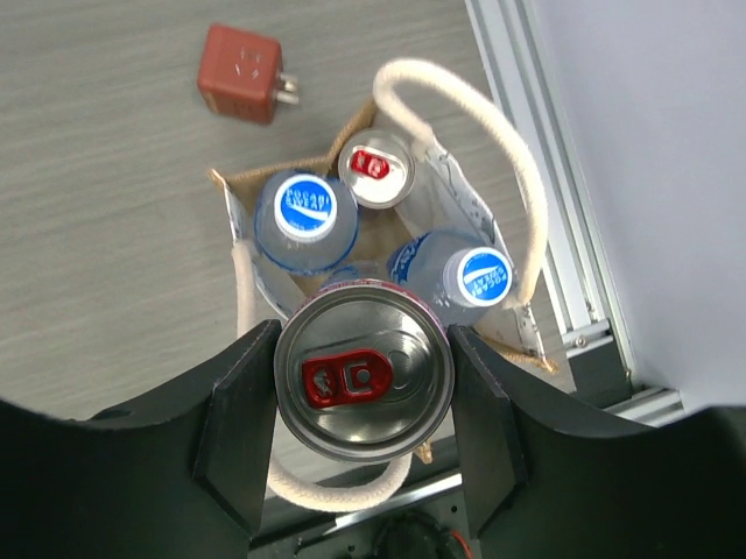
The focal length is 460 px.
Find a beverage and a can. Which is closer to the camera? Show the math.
Beverage: pixel (307, 212), depth ≈ 21.4 cm
Can: pixel (366, 377), depth ≈ 12.6 cm
Comparison: 12.6 < 21.4
Closer to the camera: can
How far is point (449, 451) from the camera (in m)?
0.43
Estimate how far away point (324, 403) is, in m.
0.12
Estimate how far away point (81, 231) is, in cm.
39.2
